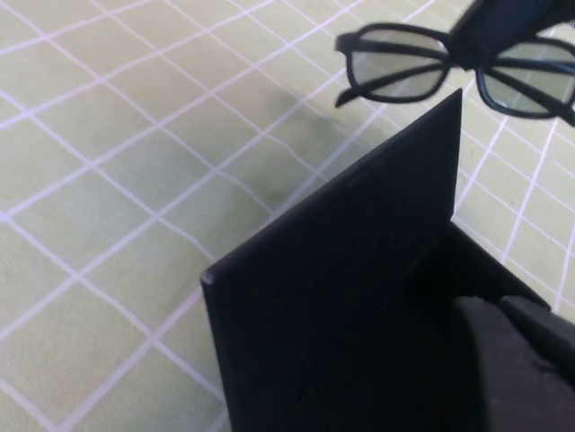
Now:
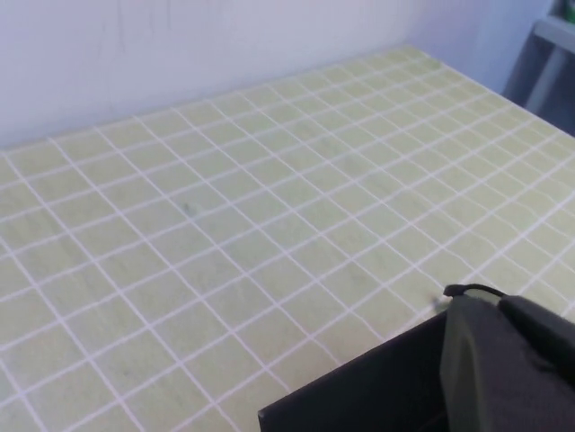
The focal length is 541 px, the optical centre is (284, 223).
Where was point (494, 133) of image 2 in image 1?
out of view
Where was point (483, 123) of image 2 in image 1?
out of view
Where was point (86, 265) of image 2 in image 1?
out of view
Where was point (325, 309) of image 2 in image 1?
[231, 131]
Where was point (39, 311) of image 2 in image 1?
out of view
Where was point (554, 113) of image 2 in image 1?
out of view
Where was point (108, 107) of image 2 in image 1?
out of view
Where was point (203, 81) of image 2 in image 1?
out of view
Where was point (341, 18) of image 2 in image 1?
out of view
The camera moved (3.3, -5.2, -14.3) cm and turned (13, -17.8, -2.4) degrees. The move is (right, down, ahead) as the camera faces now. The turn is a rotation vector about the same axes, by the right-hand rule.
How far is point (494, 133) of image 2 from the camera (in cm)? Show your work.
Same point in image 1: out of view, so can't triangulate
Depth ≈ 72.9 cm
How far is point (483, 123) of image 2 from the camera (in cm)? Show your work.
Same point in image 1: out of view, so can't triangulate
Depth ≈ 74.5 cm
